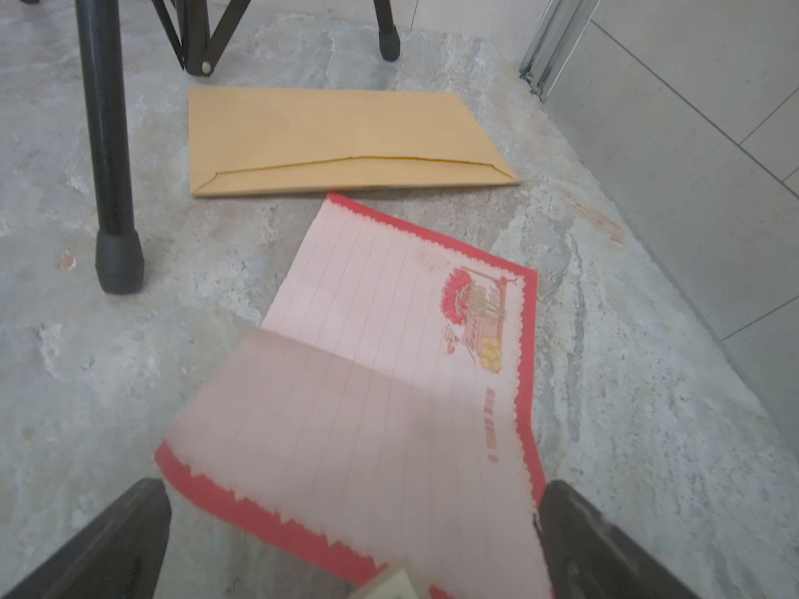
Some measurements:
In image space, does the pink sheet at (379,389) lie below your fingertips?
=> No.
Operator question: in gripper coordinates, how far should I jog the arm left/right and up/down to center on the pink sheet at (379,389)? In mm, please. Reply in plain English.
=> The sideways and vertical offset from the gripper's axis to the pink sheet at (379,389) is 13 mm right and 27 mm down.
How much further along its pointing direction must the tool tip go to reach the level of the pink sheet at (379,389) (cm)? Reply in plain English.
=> The pink sheet at (379,389) lies ahead of the gripper tips, along the gripper axis, by 6.6 cm.
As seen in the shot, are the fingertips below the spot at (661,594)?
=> No.
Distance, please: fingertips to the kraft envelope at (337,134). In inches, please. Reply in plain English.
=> From the fingertips, the distance to the kraft envelope at (337,134) comes to 8.9 in.
